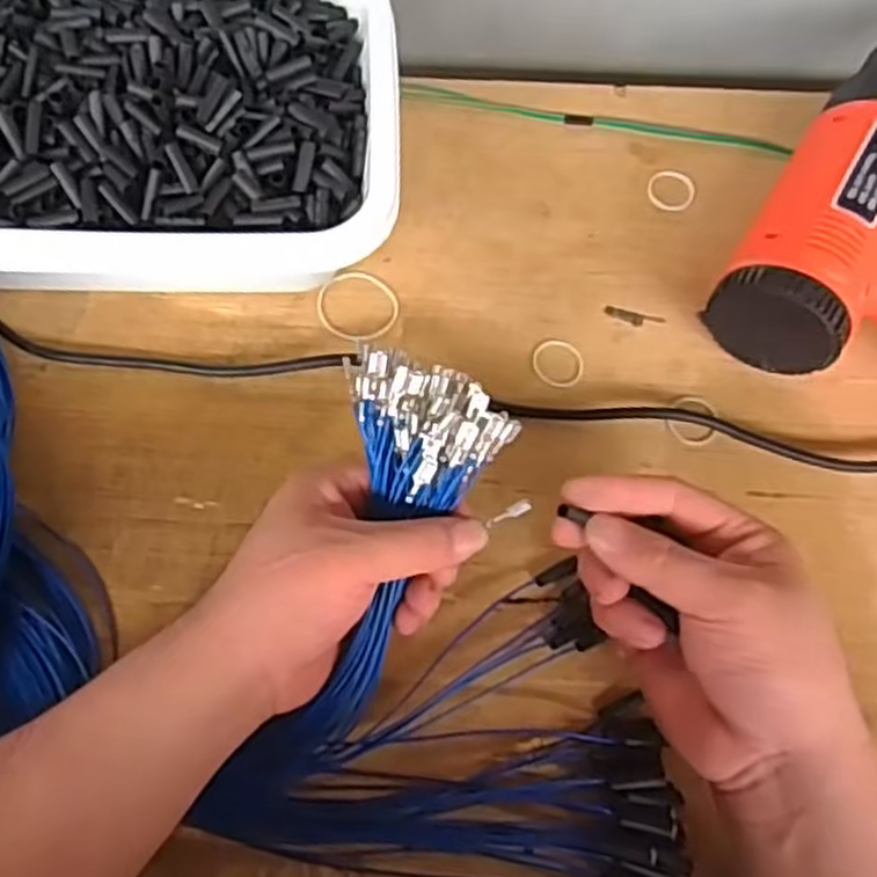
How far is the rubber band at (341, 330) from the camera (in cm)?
51.8
